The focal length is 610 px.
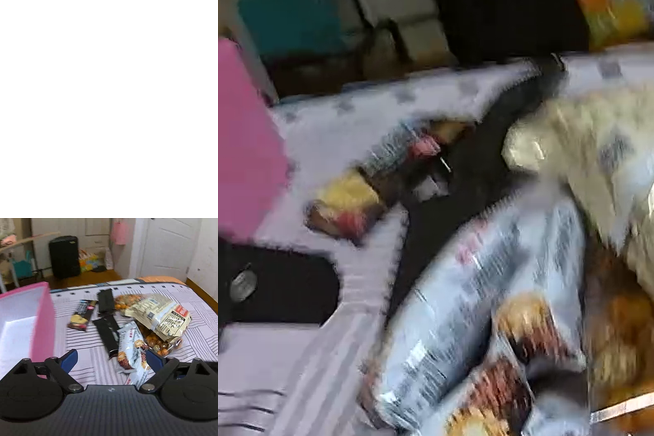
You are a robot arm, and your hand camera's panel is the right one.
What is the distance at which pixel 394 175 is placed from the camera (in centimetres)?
36.2

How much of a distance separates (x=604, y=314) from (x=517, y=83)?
0.228 metres

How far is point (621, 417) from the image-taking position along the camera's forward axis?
0.173 m

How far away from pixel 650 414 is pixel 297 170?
32.7cm

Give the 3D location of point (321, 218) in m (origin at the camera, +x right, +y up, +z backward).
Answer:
(-0.066, 0.000, -0.353)

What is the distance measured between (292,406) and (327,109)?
1.088 feet

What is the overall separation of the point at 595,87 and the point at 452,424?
12.01 inches

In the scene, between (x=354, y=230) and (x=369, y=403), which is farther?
(x=354, y=230)

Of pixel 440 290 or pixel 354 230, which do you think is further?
pixel 354 230

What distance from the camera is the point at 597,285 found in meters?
0.231

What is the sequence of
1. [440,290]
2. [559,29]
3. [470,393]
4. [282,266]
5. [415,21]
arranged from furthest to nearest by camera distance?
[415,21]
[559,29]
[440,290]
[470,393]
[282,266]

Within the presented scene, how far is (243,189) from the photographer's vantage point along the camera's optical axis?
376 mm

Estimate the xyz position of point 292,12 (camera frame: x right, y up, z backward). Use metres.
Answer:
(-0.344, 0.540, -1.493)

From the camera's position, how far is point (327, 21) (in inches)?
62.33

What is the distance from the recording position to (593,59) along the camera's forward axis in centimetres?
46.2

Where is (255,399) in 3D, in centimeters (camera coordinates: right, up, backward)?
(-7.9, -7.9, -25.3)

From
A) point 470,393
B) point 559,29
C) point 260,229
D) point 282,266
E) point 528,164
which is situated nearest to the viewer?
point 282,266

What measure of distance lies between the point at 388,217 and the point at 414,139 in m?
0.071

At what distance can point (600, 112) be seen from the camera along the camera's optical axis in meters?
0.230

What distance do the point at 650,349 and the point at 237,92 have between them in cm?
30.3

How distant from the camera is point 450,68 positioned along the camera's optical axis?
170.1 cm

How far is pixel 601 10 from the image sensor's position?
5.245 feet
